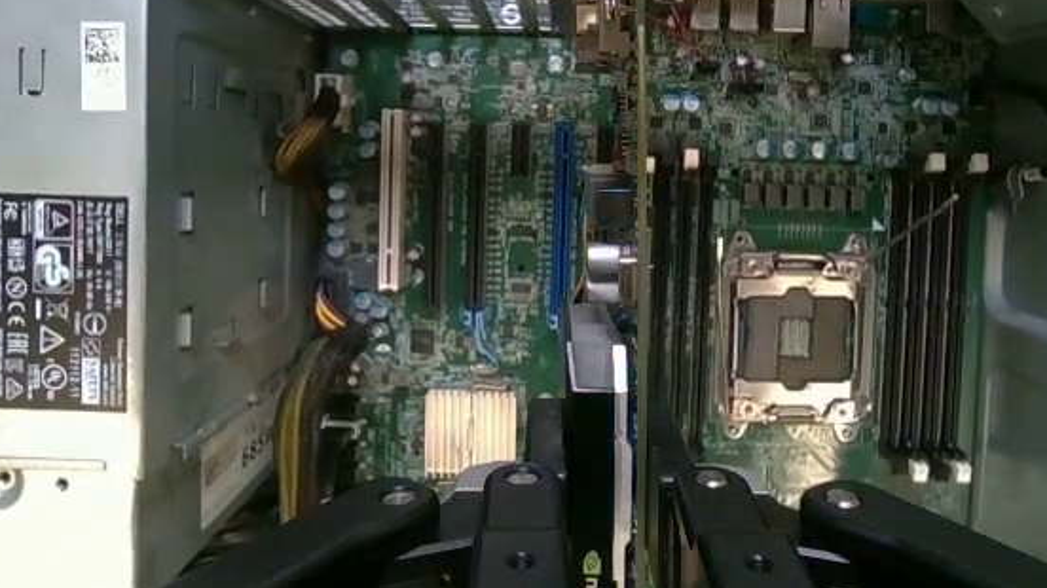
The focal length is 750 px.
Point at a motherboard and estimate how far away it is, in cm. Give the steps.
Location: (818, 167)
Edges: (323, 229), (981, 260)
Size in the image = √((981 - 323)² + (260 - 229)²) = 659 px
Physical size ≈ 31.8 cm
Depth = focal length × physical size / size in the image = 750 × 31.8 / 659 = 36.2 cm
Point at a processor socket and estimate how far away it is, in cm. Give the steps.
Location: (797, 317)
Edges: (792, 422), (797, 253)
Size in the image = √((797 - 792)² + (422 - 253)²) = 169 px
Physical size ≈ 8.3 cm
Depth = focal length × physical size / size in the image = 750 × 8.3 / 169 = 36.8 cm
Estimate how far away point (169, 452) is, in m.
0.241
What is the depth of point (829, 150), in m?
0.361
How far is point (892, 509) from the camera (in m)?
0.107
